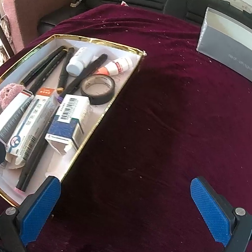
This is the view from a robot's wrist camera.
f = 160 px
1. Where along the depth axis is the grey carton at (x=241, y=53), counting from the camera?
About 315 millimeters
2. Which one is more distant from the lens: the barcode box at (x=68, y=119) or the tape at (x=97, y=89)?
The tape
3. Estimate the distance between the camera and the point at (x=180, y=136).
About 229 millimeters
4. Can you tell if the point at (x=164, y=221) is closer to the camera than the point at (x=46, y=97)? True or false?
True
